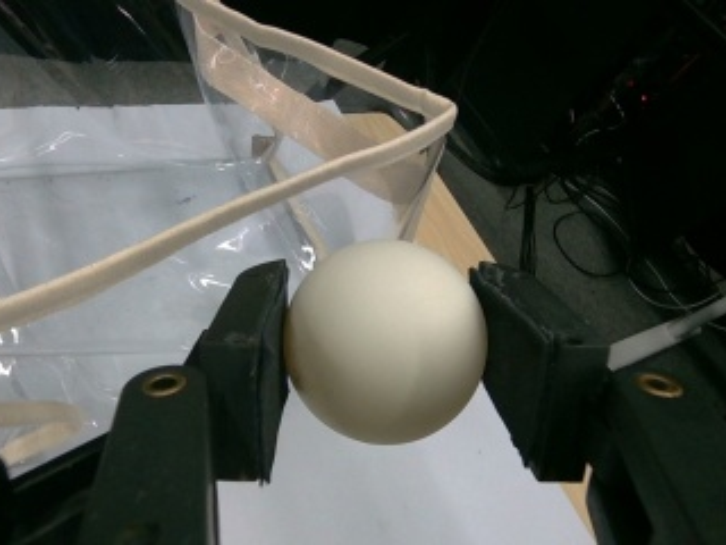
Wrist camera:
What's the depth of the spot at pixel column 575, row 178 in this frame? roughly 68 inches
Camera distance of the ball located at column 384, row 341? roughly 3 inches
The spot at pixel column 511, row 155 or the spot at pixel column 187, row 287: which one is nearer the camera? the spot at pixel column 187, row 287
